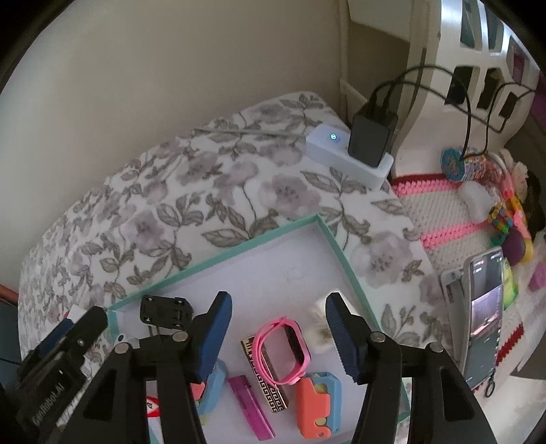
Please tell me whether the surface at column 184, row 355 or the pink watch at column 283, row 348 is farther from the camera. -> The pink watch at column 283, row 348 is further away.
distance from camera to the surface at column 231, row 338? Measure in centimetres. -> Close to 19.6 cm.
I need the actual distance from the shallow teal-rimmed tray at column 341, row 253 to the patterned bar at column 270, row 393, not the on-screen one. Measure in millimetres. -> Looks like 145 mm.
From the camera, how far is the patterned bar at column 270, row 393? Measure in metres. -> Approximately 0.152 m.
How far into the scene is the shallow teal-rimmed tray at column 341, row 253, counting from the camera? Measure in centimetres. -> That's 18.7 cm.
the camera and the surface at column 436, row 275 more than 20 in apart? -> No.
